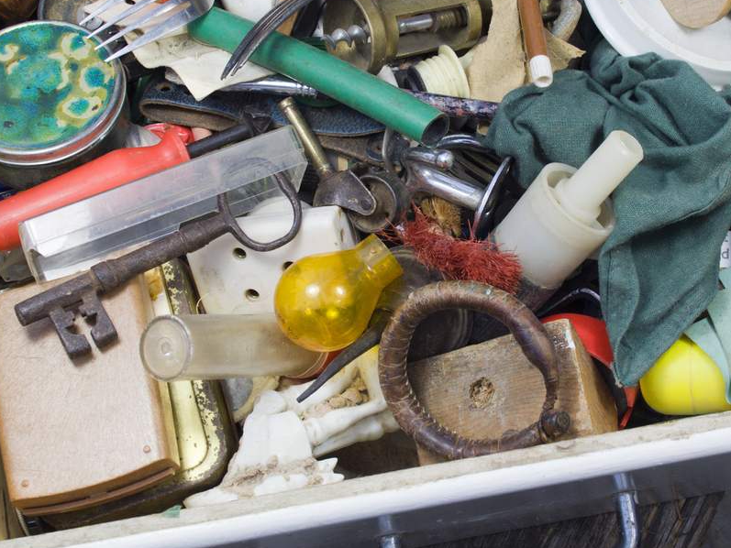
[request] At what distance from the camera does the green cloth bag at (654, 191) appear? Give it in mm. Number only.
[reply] 462
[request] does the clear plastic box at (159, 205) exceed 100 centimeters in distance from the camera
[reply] No
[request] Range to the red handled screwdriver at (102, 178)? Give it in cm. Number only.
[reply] 47.6
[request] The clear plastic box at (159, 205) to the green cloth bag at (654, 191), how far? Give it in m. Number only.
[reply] 0.227
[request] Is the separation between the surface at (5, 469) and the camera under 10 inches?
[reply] No
